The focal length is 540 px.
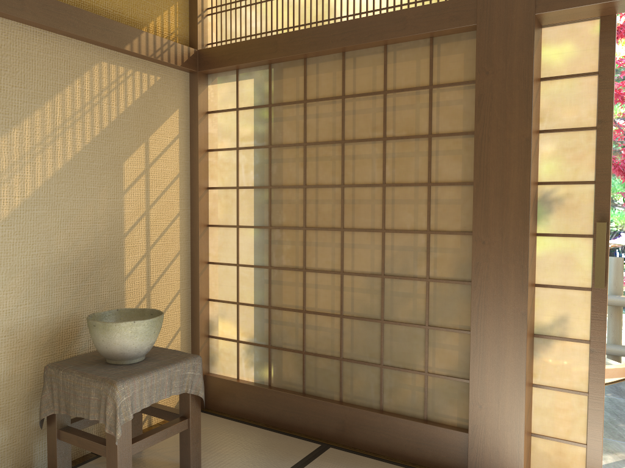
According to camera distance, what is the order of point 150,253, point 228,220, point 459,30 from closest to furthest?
point 459,30
point 150,253
point 228,220

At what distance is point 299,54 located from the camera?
309cm

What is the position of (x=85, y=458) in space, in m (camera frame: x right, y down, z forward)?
(-1.22, 1.21, 2.91)

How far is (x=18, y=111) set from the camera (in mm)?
2584

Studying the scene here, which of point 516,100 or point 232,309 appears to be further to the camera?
point 232,309

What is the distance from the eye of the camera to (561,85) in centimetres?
257

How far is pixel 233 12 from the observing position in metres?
3.44

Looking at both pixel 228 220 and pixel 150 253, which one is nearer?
pixel 150 253

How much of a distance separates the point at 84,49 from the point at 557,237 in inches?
103

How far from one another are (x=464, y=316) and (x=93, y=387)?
179 centimetres

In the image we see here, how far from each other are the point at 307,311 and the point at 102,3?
2075 millimetres

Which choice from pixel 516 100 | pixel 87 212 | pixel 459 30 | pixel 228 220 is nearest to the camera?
pixel 516 100

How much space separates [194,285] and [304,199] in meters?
0.99

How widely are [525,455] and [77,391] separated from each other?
6.87ft

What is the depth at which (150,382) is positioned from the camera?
247cm

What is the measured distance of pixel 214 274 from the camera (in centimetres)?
361

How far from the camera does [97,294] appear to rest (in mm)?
2992

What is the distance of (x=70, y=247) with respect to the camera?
2.84 m

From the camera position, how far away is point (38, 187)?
2682 mm

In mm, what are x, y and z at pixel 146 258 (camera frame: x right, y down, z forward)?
(-1004, 150, 3279)

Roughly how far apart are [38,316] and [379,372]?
180 centimetres

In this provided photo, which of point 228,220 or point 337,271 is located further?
point 228,220

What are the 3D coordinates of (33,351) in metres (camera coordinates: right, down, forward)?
(-1.38, 0.58, 2.69)
